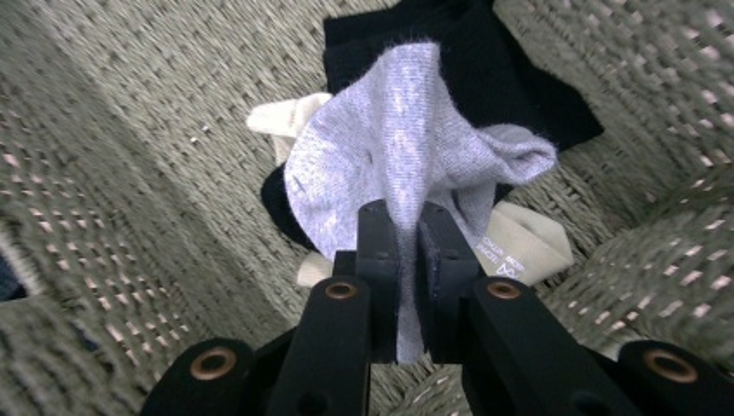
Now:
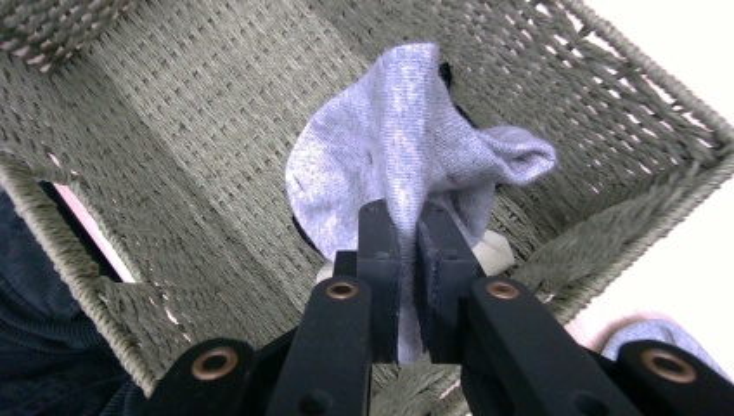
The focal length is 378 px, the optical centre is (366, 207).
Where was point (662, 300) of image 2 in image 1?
out of view
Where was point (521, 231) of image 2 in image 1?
[584, 215]
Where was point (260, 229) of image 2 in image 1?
[225, 202]
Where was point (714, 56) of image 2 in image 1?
out of view
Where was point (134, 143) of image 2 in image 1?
[52, 79]
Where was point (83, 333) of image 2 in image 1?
hidden
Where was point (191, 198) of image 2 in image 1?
[133, 158]
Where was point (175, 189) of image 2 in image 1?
[112, 146]
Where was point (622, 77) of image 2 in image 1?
out of view
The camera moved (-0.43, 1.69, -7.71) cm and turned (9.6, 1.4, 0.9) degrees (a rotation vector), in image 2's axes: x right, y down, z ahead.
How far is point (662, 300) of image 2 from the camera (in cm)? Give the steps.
Same point in image 1: out of view, so can't triangulate
Estimated depth ≈ 25.7 cm
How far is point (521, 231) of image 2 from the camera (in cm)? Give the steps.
Same point in image 1: (584, 215)
Lens distortion: small
With the camera's turn undone = (584, 215) rotated by (-9.6, -1.4, -0.9) degrees = (576, 275)
Disparity in x = 576 − 521 = 55 px
Pixels from centre = 576 − 366 = 210 px
Depth = (focal length × move right − pixels from centre × move ahead) ÷ disparity = (378 × (-0.43) − 210 × (-7.71)) ÷ 55 = (-162.54 − (-1619.1)) ÷ 55 = 1456.56 ÷ 55 = 26.5 cm
